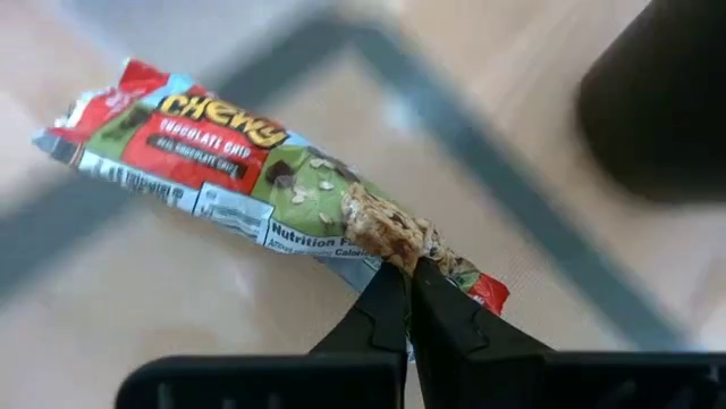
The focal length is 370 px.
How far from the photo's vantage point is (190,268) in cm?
12.8

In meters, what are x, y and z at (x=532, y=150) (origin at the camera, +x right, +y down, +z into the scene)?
(0.078, -0.027, 0.172)

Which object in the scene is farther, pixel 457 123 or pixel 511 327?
pixel 457 123

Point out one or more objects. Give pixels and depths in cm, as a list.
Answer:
- red-and-green granola bar [244, 182]: 10.1 cm

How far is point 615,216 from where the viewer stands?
0.578 ft

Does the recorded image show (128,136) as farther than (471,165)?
No

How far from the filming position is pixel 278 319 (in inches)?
5.15

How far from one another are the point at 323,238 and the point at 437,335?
4.3 centimetres

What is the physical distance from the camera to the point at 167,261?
126mm

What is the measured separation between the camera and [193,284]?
0.13 metres

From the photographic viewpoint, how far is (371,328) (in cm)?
6.6

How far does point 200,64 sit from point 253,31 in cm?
2.6

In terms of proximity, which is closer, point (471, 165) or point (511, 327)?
point (511, 327)

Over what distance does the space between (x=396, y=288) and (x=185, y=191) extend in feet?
0.21

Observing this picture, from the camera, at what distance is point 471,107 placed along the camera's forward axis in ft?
0.55

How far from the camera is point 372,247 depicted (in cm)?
10.2

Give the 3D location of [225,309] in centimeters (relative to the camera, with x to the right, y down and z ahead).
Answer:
(-4.9, 3.5, 12.7)

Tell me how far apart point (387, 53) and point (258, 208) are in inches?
3.98
